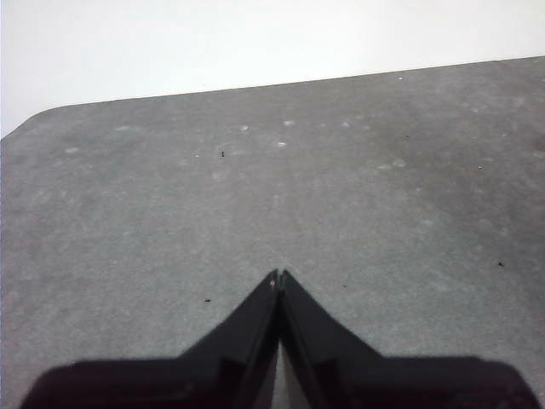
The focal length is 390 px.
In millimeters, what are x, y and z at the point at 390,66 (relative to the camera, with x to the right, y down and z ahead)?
(206, -256, 719)

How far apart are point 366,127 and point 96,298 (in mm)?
385

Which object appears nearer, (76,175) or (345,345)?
(345,345)

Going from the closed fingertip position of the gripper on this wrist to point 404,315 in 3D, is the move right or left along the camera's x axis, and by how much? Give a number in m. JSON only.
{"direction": "right", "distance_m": 0.082}

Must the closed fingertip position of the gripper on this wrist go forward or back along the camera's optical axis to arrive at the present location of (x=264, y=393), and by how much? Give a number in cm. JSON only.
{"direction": "back", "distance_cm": 3.2}

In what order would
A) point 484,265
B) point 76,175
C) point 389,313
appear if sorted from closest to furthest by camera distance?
point 389,313 < point 484,265 < point 76,175

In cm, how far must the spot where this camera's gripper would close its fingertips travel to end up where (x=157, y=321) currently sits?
16.6

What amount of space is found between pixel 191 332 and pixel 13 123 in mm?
650

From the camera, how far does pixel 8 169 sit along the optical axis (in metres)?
0.491

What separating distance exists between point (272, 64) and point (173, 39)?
0.172 meters

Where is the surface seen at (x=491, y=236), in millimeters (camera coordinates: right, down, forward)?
(173, 25, 316)

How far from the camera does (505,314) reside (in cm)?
25.0

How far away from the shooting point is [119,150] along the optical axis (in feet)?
1.693

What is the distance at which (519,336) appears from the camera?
0.775 feet

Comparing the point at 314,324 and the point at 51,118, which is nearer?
the point at 314,324

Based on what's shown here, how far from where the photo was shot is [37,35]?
0.617 metres

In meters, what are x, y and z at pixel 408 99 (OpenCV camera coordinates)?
(0.199, -0.163, 0.596)

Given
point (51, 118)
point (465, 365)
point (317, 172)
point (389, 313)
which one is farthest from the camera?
point (51, 118)

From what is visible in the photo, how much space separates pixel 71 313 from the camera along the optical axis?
279 mm

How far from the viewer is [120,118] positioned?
2.027 feet

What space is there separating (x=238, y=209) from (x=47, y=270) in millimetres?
169

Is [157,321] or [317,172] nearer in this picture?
[157,321]

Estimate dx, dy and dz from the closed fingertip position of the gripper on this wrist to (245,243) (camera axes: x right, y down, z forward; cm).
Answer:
(-2.9, 0.6, 19.9)

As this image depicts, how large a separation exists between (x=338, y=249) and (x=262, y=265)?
0.063 m

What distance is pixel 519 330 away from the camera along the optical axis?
0.240 m

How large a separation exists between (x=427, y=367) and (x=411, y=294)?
0.754ft

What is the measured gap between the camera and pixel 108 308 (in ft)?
0.921
